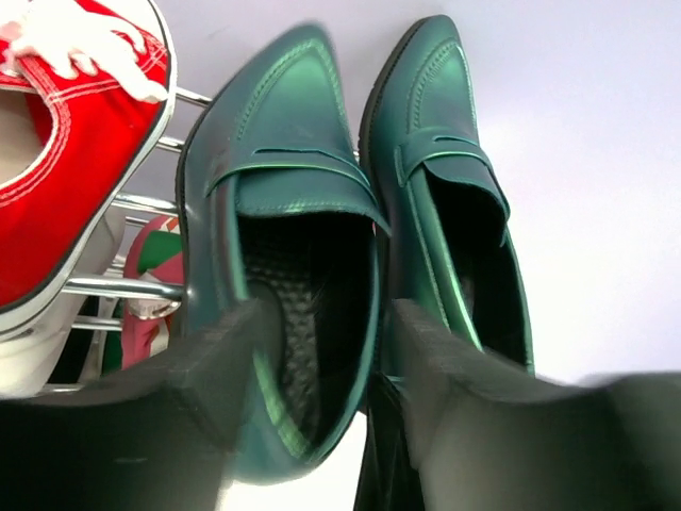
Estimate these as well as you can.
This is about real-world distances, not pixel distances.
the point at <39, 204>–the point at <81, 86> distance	6.4cm
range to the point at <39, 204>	14.6cm
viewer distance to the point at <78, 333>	37.0cm
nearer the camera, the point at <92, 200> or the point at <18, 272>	the point at <18, 272>
